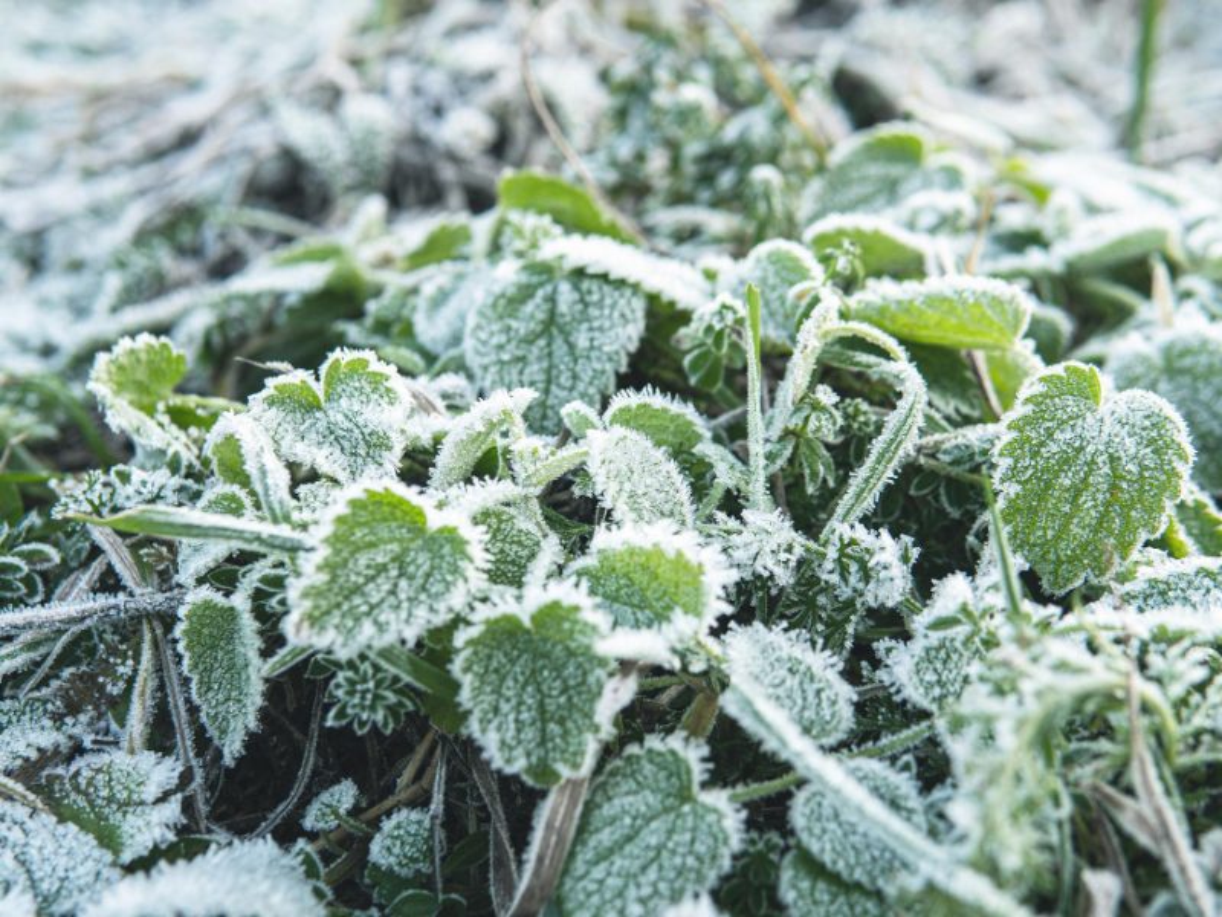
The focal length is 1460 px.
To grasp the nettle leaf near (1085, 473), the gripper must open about 3 cm.
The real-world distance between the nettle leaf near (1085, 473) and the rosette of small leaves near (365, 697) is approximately 12 cm.
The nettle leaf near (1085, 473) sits 25 cm from the camera.
